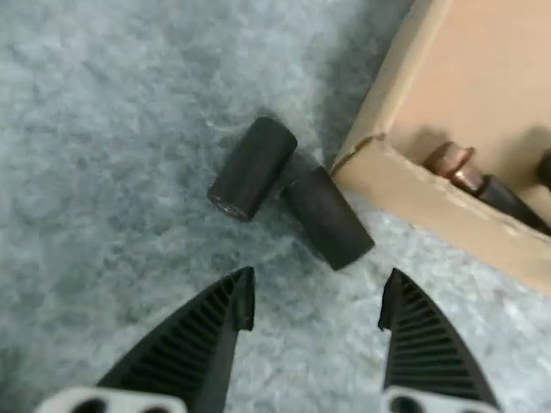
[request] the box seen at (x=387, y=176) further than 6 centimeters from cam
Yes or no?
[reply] Yes.
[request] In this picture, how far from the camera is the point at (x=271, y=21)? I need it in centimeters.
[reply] 15.7 centimeters.
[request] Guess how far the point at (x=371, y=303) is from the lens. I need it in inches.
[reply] The depth is 5.6 inches.
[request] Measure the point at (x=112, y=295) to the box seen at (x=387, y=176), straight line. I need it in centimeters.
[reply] Close to 9.9 centimeters.
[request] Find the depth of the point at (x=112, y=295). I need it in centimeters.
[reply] 13.2 centimeters from the camera.
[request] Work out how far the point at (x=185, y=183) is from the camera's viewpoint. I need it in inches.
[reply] The camera is 5.6 inches from the point at (x=185, y=183).
